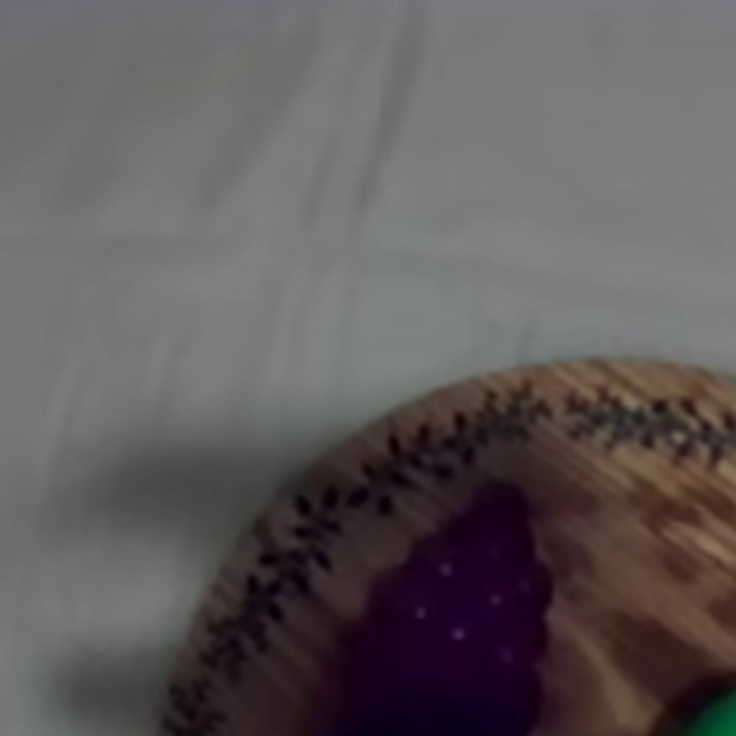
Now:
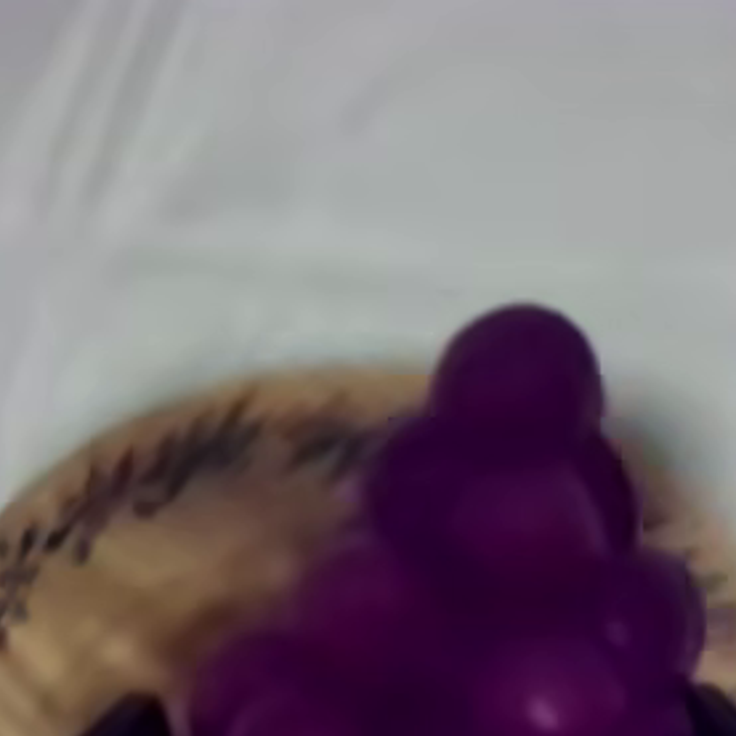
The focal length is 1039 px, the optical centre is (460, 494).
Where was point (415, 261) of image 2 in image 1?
[659, 274]
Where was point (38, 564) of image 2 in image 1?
[339, 519]
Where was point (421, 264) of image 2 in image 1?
[663, 276]
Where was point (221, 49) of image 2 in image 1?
[475, 79]
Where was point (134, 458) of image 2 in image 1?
[429, 433]
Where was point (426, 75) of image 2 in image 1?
[656, 118]
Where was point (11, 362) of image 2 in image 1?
[298, 341]
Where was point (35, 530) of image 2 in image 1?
[337, 489]
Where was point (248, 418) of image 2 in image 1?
[532, 397]
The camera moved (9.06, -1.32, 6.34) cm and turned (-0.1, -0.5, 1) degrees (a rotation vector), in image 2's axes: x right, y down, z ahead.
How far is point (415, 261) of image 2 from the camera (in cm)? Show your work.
Match in image 1: (659, 274)
Lens distortion: small
Without the rotation = (659, 274) rotated by (0.1, 0.5, -1) degrees = (665, 268)
Shift in x = 665 - 415 = 250 px
Pixels from centre = 665 - 460 = 205 px
Depth = (focal length * move right - pixels from centre * move ahead) / shift = (1039 * 9.06 - 205 * 6.34) / 250 = (9413.34 - 1299.7) / 250 = 8113.64 / 250 = 32.5 cm
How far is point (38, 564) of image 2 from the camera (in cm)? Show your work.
Match in image 1: (339, 519)
Lens distortion: too large to triangulate
Estimated depth: about 29.9 cm
